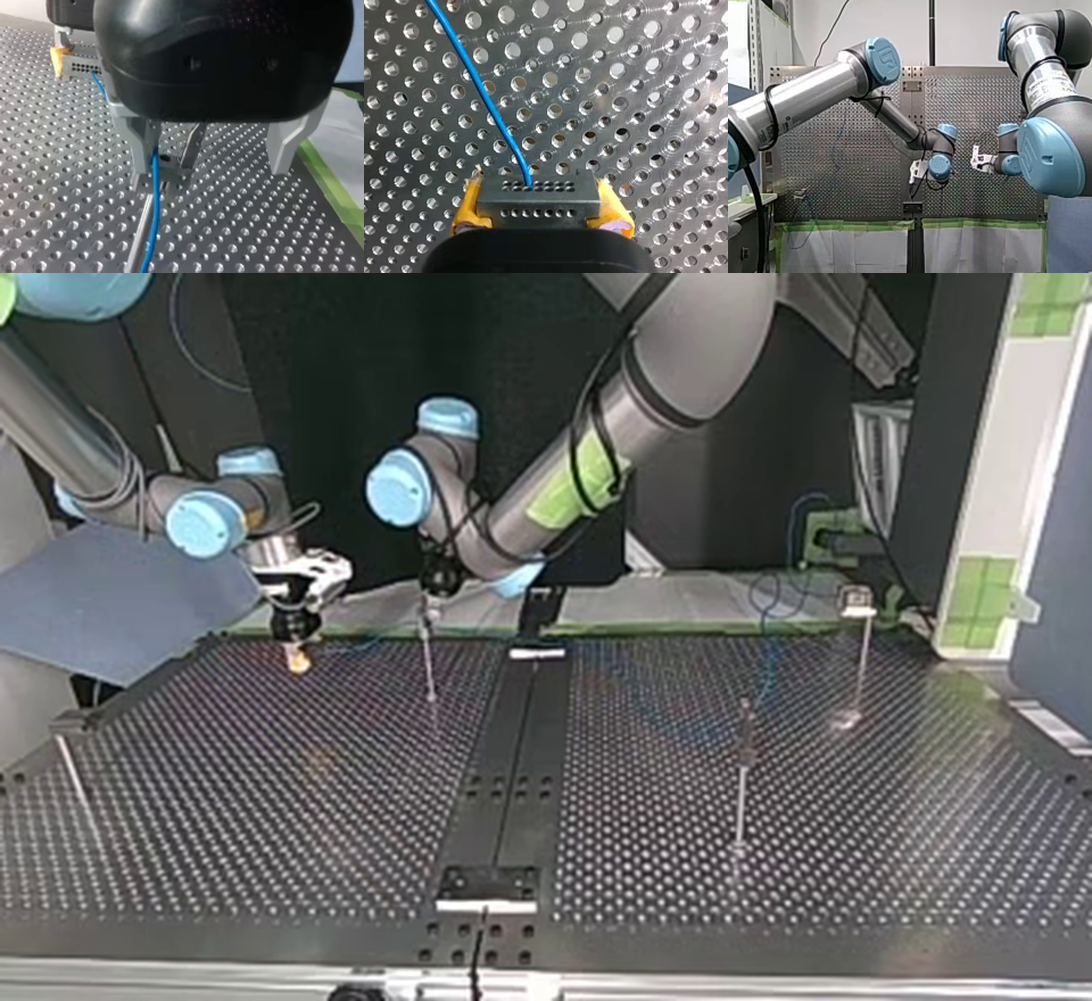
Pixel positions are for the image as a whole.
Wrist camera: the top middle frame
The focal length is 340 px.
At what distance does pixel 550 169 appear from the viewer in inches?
9.12

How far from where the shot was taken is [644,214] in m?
0.236

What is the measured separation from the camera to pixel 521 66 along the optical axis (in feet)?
0.686

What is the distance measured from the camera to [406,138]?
234 mm

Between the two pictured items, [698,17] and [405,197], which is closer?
[698,17]

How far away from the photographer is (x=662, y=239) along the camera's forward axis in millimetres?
243

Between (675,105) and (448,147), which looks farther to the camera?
(448,147)

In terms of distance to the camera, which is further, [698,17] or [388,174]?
[388,174]

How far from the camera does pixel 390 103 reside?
0.227 metres

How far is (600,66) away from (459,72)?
8.7 cm

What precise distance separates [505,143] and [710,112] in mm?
128

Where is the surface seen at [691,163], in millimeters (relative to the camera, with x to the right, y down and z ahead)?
(92, 17, 221)

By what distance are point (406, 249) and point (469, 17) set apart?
0.614ft

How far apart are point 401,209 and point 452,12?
150 millimetres

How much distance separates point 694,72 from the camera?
0.657 ft

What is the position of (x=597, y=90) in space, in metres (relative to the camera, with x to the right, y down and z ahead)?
(0.031, -0.028, 0.210)

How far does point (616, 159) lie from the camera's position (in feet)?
0.735
